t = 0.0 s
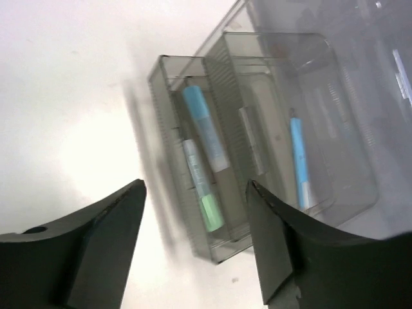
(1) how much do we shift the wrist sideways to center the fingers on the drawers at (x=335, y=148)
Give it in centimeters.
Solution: right: 18 centimetres
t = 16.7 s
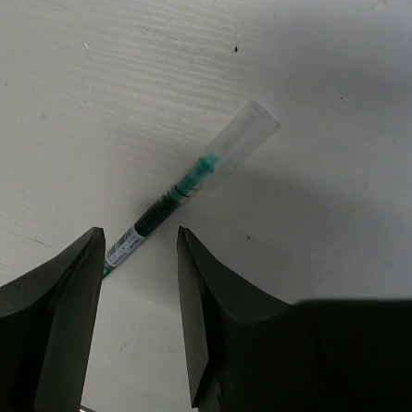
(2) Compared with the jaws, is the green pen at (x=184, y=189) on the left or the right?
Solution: right
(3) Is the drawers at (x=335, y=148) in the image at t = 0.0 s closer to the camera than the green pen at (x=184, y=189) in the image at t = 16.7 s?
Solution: nope
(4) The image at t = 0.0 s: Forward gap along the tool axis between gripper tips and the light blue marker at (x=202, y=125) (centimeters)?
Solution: 16 centimetres
